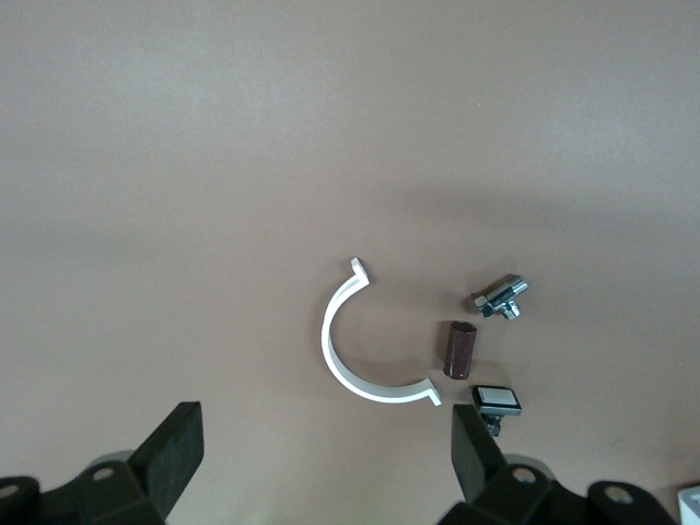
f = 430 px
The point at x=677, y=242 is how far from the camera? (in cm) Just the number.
46.1
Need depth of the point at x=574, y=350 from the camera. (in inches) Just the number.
19.7
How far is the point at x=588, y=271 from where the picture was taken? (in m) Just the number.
0.472
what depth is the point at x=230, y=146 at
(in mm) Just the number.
436
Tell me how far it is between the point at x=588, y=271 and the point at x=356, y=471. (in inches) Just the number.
14.9
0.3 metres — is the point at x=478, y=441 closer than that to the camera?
yes
